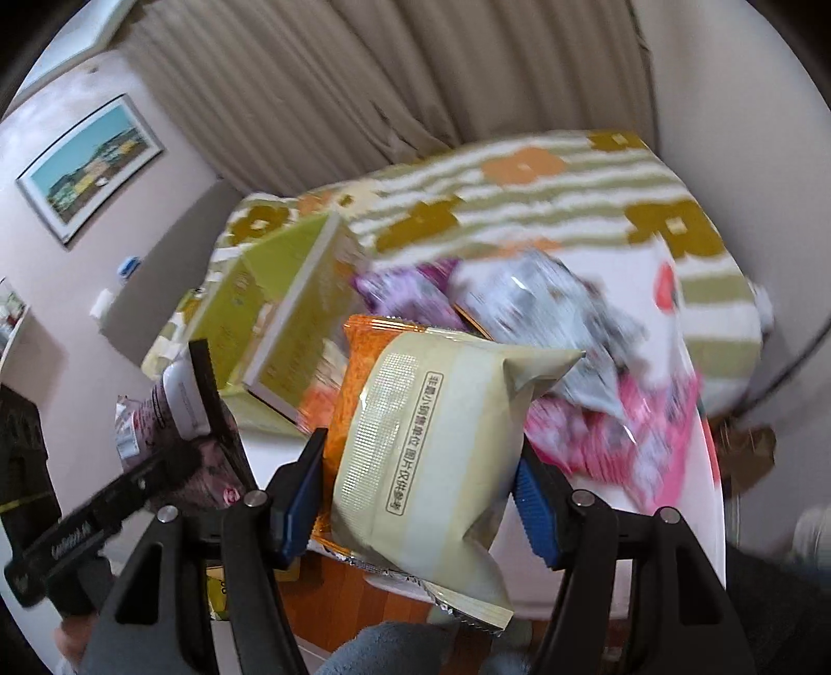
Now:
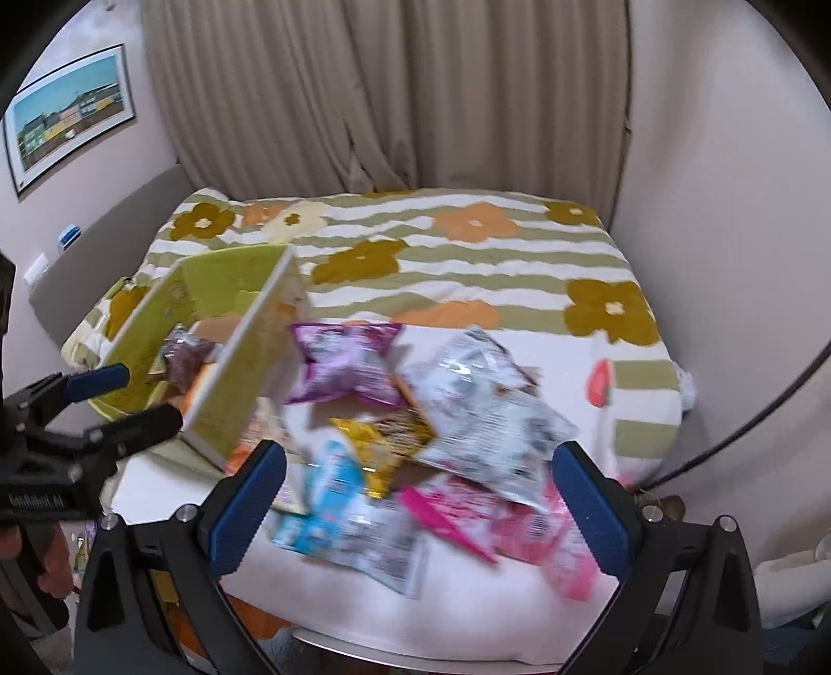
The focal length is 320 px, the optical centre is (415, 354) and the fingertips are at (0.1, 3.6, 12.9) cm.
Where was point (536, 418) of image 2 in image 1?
[599, 316]
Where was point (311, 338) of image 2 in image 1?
[372, 285]
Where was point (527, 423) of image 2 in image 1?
[590, 321]
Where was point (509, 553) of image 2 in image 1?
[590, 472]
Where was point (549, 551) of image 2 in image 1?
[631, 464]
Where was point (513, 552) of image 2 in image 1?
[594, 470]
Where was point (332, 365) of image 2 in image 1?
[394, 303]
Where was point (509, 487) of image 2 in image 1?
[581, 389]
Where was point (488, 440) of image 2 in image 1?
[553, 342]
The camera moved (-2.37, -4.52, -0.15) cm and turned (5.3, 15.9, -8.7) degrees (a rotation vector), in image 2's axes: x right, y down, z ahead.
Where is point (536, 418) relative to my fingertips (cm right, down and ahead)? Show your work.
Same point in image 1: (599, 316)
Lens distortion: too large to triangulate
Depth ≈ 23.7 cm
Right of the camera ≈ 9.5 cm
Down from the camera ≈ 5.1 cm
Offset = (right, down, depth) - fingertips = (9.5, 5.1, 23.7) - (0.1, 3.6, 12.9) = (9.4, 1.5, 10.8) cm
Between the fingers? no
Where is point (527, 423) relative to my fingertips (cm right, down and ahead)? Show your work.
Same point in image 1: (590, 321)
Lens distortion: too large to triangulate
Depth ≈ 22.9 cm
Right of the camera ≈ 8.5 cm
Down from the camera ≈ 5.3 cm
Offset = (right, down, depth) - fingertips = (8.5, 5.3, 22.9) - (0.1, 3.6, 12.9) = (8.4, 1.7, 10.0) cm
Between the fingers? no
